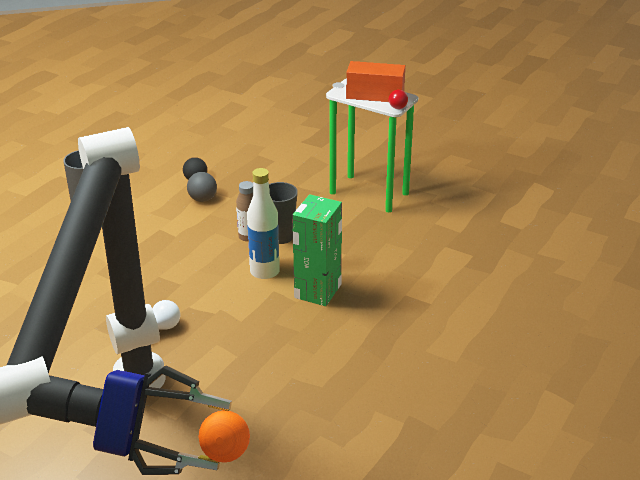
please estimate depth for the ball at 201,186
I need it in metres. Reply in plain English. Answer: It's roughly 2.15 m from the lens.
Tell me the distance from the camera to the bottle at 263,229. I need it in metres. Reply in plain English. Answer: Looks like 1.89 m.
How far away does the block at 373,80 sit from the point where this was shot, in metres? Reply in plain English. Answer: 2.03 m.
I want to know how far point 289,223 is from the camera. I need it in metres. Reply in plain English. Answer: About 2.03 m.
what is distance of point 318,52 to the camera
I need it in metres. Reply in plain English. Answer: Somewhere near 2.84 m.
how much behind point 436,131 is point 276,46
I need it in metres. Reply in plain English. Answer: That's about 0.42 m.
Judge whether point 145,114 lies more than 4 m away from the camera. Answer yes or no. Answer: no
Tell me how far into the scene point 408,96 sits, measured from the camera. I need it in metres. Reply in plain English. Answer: About 2.07 m.
